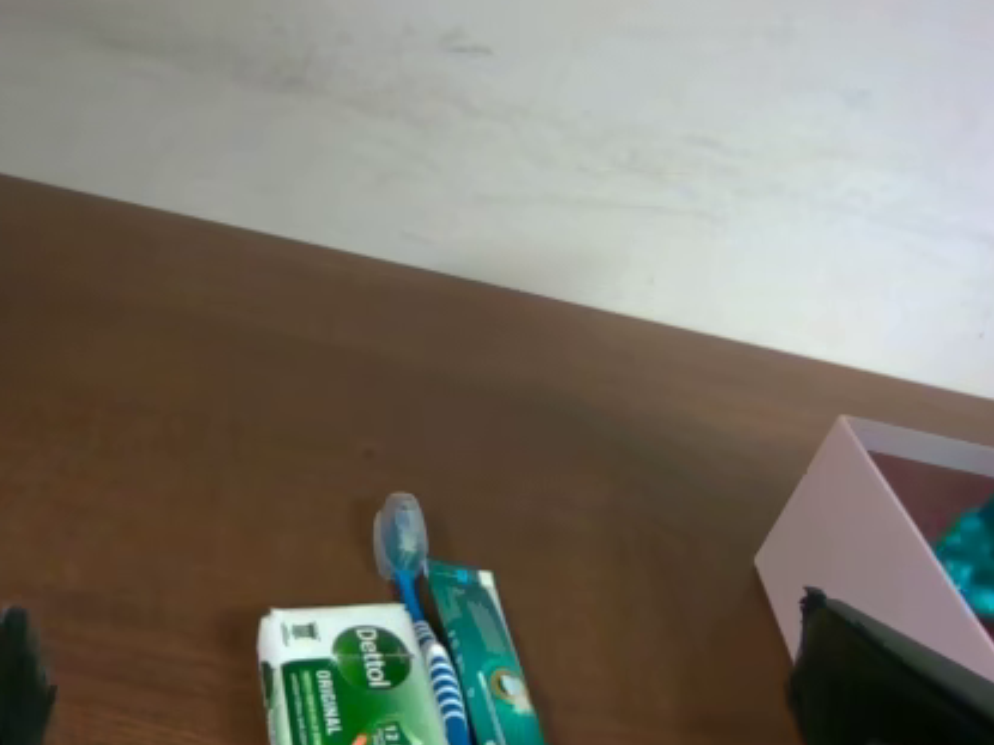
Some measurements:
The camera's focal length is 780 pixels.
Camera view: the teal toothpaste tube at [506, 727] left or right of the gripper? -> right
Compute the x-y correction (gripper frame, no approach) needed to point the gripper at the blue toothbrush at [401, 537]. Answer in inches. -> 0.4 in to the left, 5.4 in down
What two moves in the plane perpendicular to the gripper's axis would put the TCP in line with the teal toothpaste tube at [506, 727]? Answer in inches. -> 1.1 in to the right, 6.0 in down
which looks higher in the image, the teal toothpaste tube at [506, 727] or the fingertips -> the fingertips
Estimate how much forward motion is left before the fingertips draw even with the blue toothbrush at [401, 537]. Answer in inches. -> 7.7 in
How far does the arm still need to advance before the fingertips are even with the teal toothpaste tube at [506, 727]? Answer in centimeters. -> 11.3 cm
